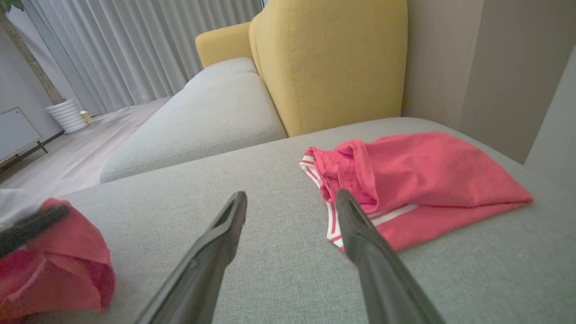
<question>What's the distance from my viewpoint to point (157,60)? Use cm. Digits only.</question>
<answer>319.9</answer>
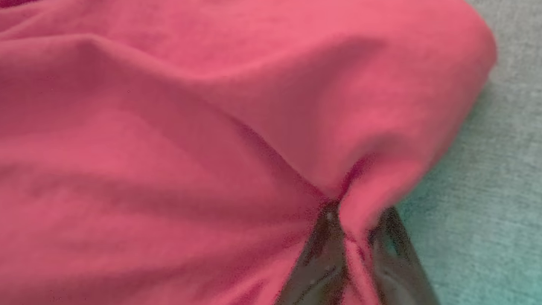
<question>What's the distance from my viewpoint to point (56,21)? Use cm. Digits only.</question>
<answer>12.0</answer>
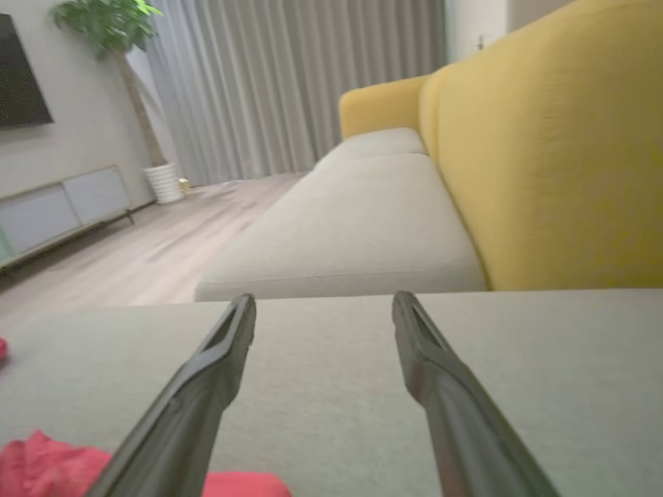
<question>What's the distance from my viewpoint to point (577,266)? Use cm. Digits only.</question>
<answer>46.7</answer>
